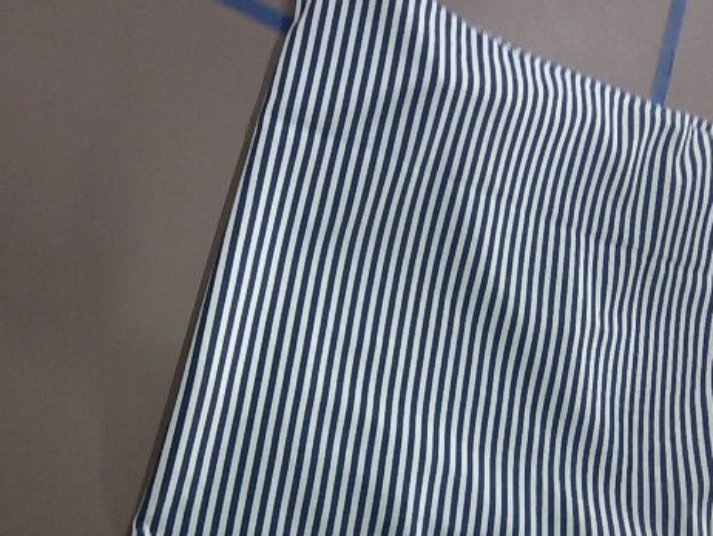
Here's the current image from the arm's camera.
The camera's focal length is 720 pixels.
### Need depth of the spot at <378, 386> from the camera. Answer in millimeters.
331 millimeters.

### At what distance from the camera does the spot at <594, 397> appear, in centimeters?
36.8 centimeters.

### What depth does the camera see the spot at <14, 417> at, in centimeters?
28.1 centimeters.

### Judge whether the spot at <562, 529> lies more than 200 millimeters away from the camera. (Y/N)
Y.

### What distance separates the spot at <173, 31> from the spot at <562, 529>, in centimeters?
29.9 centimeters.

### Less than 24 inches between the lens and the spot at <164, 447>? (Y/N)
Y.

